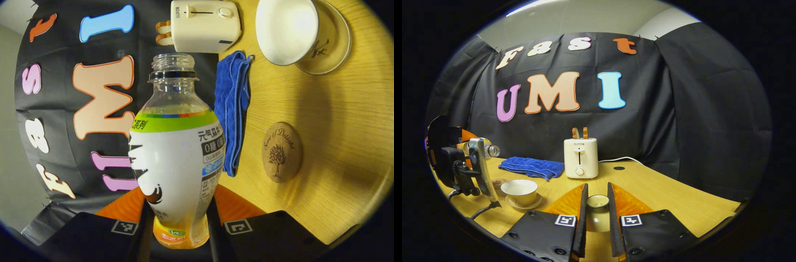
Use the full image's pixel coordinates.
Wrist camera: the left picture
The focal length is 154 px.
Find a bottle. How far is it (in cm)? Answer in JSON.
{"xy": [176, 158], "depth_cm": 7.2}
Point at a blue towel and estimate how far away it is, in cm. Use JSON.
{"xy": [232, 110], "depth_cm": 30.3}
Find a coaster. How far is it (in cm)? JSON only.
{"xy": [282, 151], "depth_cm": 16.6}
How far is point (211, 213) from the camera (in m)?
0.085
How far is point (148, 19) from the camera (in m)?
0.510
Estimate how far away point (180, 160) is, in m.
0.072
